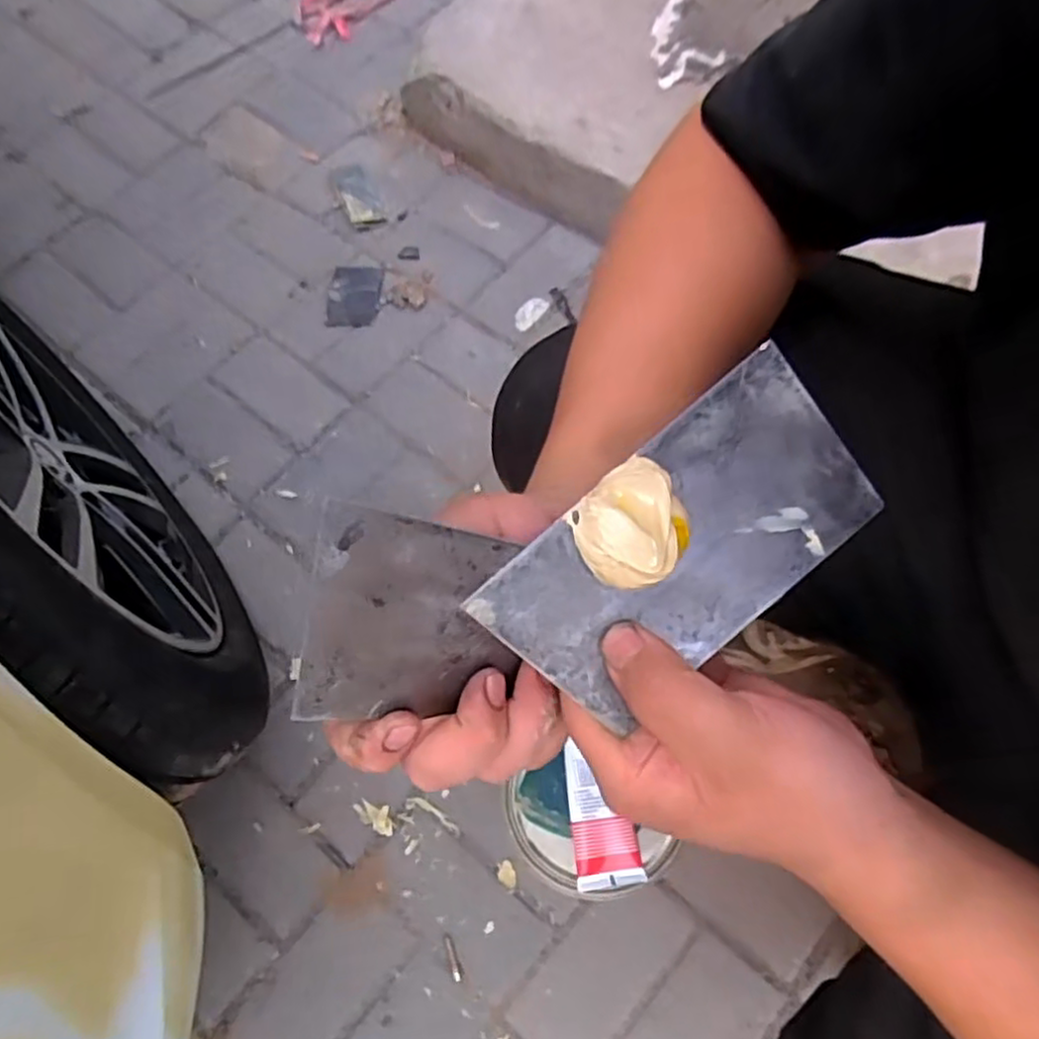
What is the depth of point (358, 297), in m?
0.997
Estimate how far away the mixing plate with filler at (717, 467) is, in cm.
24.5
